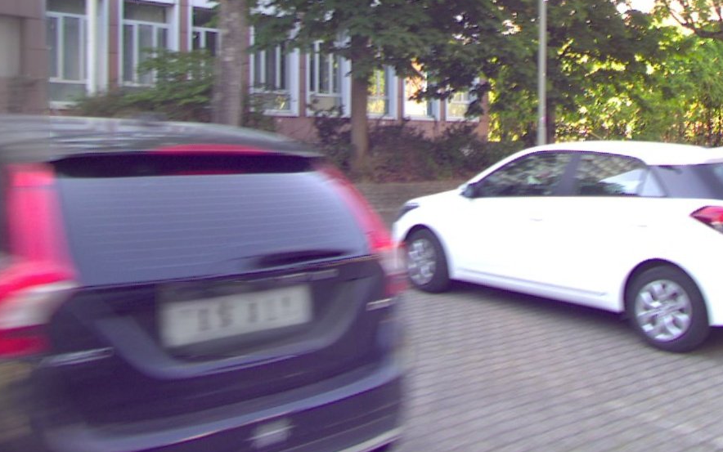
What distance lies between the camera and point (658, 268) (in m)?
5.90

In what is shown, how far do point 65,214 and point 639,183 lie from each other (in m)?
4.82

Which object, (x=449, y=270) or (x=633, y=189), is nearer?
(x=633, y=189)

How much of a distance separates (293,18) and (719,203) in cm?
1087

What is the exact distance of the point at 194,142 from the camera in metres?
2.72

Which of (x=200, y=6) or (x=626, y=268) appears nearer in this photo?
(x=626, y=268)

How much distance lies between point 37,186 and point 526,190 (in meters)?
5.19

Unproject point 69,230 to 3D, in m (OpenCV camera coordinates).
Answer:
(-0.84, 0.01, 2.38)

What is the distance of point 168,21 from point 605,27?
37.3 feet

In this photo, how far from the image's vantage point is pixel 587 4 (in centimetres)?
1814

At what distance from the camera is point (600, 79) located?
22537 mm

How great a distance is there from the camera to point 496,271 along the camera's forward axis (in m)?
7.20

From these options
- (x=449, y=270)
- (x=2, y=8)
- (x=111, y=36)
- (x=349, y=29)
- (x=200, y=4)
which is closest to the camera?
(x=449, y=270)

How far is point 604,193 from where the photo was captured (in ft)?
20.9

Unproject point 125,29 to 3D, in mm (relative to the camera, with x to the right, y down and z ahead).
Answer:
(-6186, -4997, 21317)

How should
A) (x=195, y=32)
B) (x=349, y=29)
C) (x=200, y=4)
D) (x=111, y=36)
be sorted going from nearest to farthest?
(x=349, y=29) < (x=111, y=36) < (x=200, y=4) < (x=195, y=32)

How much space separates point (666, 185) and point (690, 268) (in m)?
0.64

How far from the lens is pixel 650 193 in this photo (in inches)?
240

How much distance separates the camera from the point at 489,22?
46.8 ft

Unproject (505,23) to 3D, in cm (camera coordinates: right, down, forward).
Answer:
(274, -369, 1497)

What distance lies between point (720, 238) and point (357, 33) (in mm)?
8809

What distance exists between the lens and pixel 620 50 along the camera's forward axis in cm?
1937

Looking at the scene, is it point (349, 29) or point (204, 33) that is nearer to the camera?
point (349, 29)
